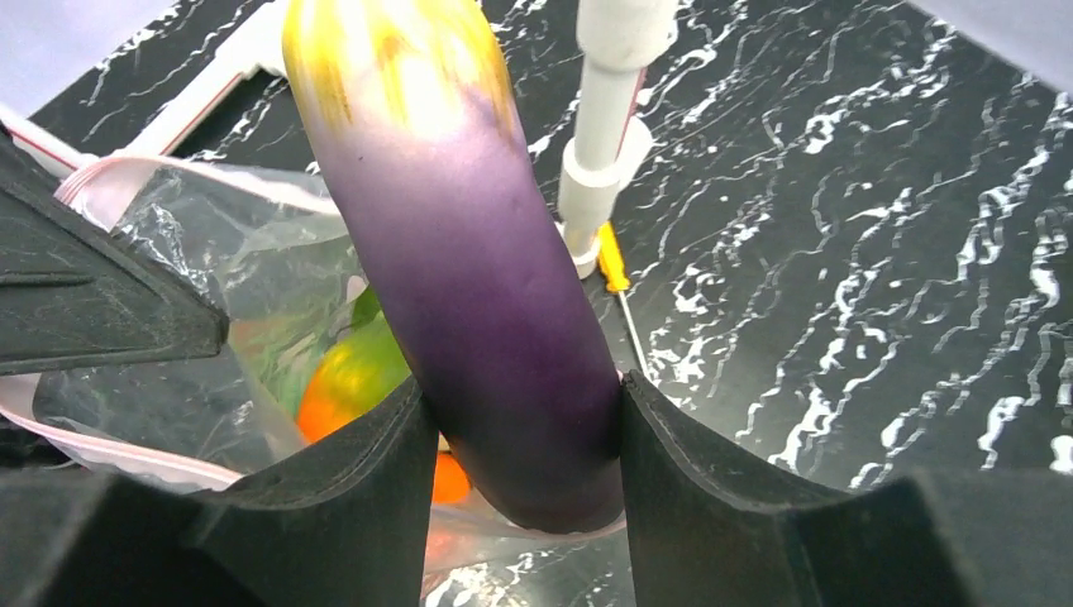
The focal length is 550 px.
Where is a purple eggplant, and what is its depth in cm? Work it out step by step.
Location: (467, 280)
Endpoints: (376, 289), (555, 225)
Size in the image = √((555 - 376)² + (289 - 225)²) = 190 px
Physical size ≈ 3.3 cm
Depth = focal length × physical size / size in the image = 550 × 3.3 / 190 = 9.6 cm
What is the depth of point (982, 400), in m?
0.422
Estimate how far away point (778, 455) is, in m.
0.414
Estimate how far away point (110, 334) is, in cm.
14.6
